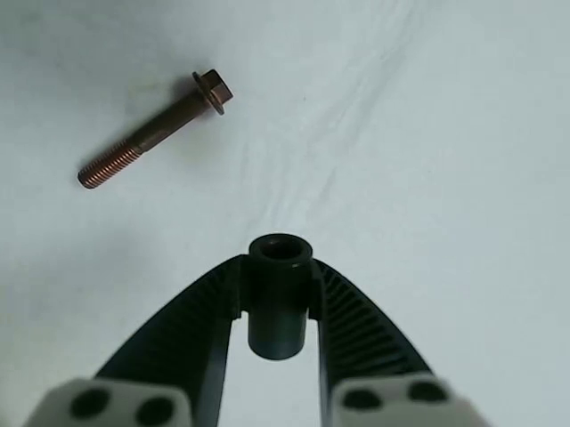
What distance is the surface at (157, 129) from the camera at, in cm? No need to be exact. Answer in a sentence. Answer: In this image, the depth of the surface at (157, 129) is roughly 16 centimeters.
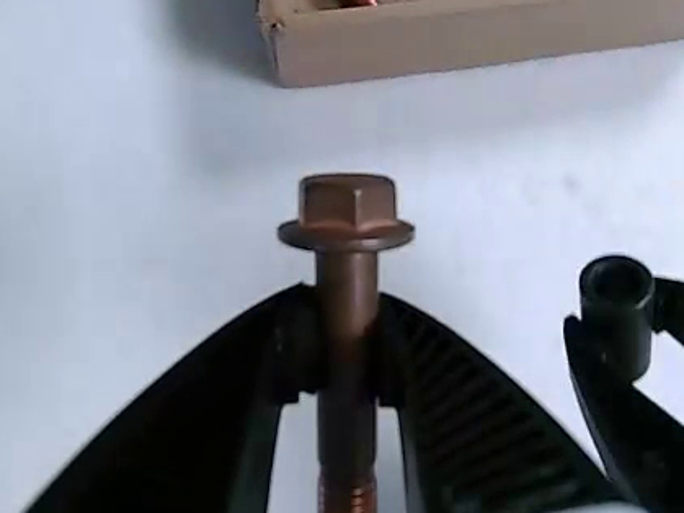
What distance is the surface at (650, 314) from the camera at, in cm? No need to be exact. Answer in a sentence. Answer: In this image, the depth of the surface at (650, 314) is roughly 19 centimeters.
